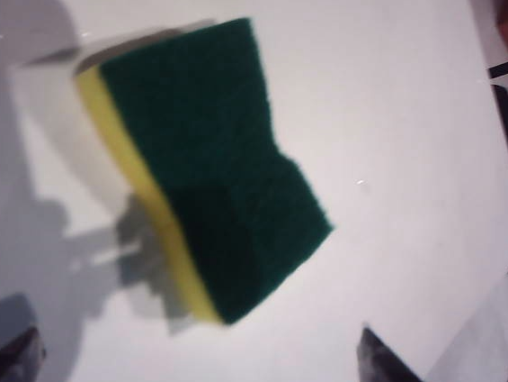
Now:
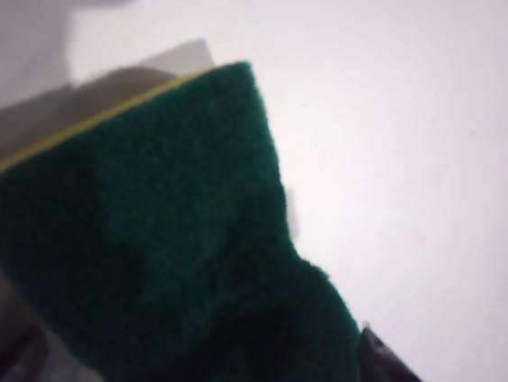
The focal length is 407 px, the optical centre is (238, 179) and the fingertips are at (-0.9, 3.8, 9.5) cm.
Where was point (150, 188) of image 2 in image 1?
[195, 82]
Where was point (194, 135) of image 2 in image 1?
[219, 55]
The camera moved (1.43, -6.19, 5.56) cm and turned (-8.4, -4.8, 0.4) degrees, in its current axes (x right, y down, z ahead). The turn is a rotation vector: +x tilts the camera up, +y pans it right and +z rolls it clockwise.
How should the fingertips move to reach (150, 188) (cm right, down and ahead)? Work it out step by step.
In image 1: (195, 82)
Lens distortion: small
Without the rotation = (195, 82) rotated by (8.4, 4.8, -0.4) degrees = (227, 17)
Disparity in y = 17 − 188 = -171 px
Pixels from centre = 17 − 179 = -162 px
Depth = (focal length × move down − pixels from centre × move ahead) / disparity = (407 × (-6.19) − (-162) × 5.56) / (-171) = (-2519.33 − (-900.72)) / (-171) = -1618.61 / (-171) = 9.5 cm
Right of the camera = (x − centre x) × depth / focal length = (150 − 238) × 9.5 / 407 = -2.1 cm
Down from the camera = (y − centre y) × depth / focal length = (188 − 179) × 9.5 / 407 = 0.2 cm
From the fingertips = (right, down, depth) − fingertips = (-2.1, 0.2, 9.5) − (-0.9, 3.8, 9.5) = (-1.2, -3.6, 0.0) cm
Would closing now pinch that exact spot? no
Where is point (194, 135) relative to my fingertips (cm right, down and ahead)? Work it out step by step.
In image 1: (219, 55)
Lens distortion: small
Without the rotation = (219, 55) rotated by (8.4, 4.8, -0.4) degrees = (252, -14)
Disparity in y = -14 − 135 = -149 px
Pixels from centre = -14 − 179 = -193 px
Depth = (focal length × move down − pixels from centre × move ahead) / disparity = (407 × (-6.19) − (-193) × 5.56) / (-149) = (-2519.33 − (-1073.08)) / (-149) = -1446.25 / (-149) = 9.7 cm
Right of the camera = (x − centre x) × depth / focal length = (194 − 238) × 9.7 / 407 = -1.0 cm
Down from the camera = (y − centre y) × depth / focal length = (135 − 179) × 9.7 / 407 = -1.0 cm
From the fingertips = (right, down, depth) − fingertips = (-1.0, -1.0, 9.7) − (-0.9, 3.8, 9.5) = (-0.1, -4.8, 0.2) cm
Would closing now pinch that exact spot? no
